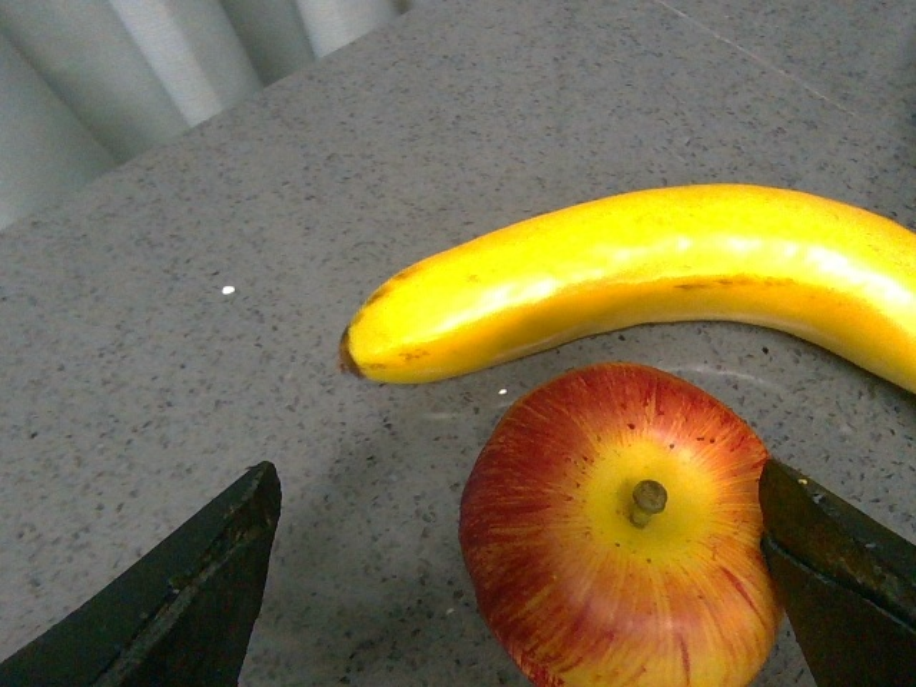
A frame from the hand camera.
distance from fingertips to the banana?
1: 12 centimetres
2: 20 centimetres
1
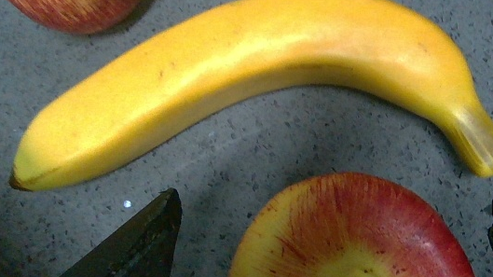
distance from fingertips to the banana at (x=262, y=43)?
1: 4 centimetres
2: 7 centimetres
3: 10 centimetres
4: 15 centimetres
2
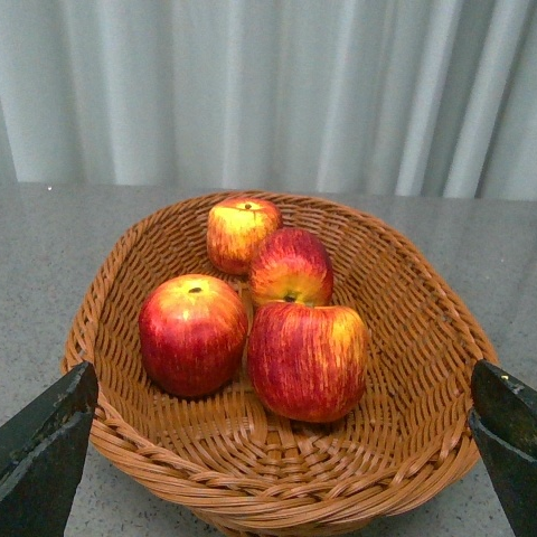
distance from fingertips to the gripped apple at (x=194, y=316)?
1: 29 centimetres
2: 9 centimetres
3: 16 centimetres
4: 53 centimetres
3
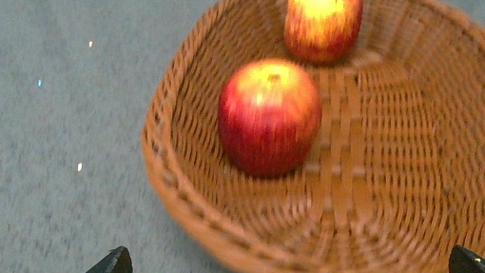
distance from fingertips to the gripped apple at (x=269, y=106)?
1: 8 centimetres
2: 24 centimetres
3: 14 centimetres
3
